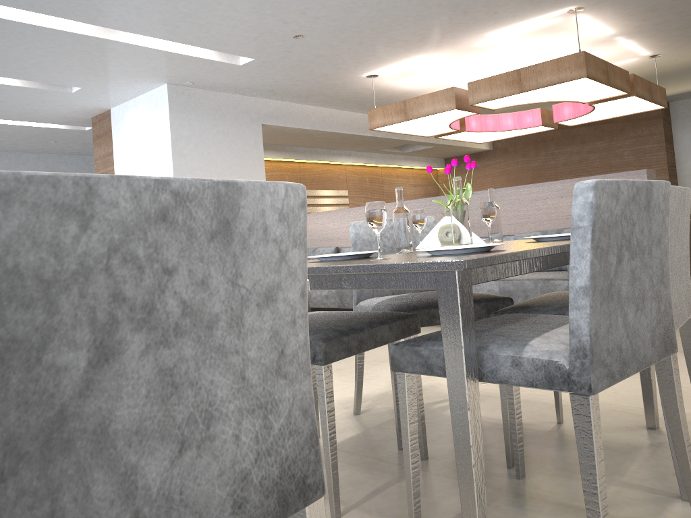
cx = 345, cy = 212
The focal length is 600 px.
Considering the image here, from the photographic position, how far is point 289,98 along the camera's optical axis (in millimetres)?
7421

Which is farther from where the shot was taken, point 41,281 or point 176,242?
point 176,242

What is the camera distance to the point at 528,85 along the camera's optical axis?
5.39 meters

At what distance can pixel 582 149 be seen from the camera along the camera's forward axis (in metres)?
10.2

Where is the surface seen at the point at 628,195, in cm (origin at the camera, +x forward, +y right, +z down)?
(115, 54, -3)

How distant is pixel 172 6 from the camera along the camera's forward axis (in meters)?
4.37

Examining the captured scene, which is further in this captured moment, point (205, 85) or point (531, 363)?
point (205, 85)

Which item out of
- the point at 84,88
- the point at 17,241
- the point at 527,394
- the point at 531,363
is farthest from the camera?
the point at 84,88

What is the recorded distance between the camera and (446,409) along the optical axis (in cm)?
232

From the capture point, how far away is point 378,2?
461 cm

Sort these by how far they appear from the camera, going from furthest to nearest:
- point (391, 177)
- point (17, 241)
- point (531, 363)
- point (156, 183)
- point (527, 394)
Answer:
point (391, 177) > point (527, 394) > point (531, 363) > point (156, 183) > point (17, 241)

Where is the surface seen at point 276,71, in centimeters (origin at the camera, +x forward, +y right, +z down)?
(623, -72, -146)

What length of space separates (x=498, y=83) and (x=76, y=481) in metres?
5.55

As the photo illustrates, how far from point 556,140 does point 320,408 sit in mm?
9954

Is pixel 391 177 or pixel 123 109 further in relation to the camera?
pixel 391 177

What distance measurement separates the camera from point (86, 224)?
1.60ft

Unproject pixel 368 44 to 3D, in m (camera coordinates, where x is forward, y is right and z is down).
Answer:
(5.58, 0.21, -1.57)

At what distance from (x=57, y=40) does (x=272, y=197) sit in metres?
4.96

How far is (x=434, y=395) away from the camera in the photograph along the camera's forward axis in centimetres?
253

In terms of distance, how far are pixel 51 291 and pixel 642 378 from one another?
195cm

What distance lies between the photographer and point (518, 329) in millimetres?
1294

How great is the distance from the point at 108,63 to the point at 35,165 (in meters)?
4.99

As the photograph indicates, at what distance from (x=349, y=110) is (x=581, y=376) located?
24.7 ft
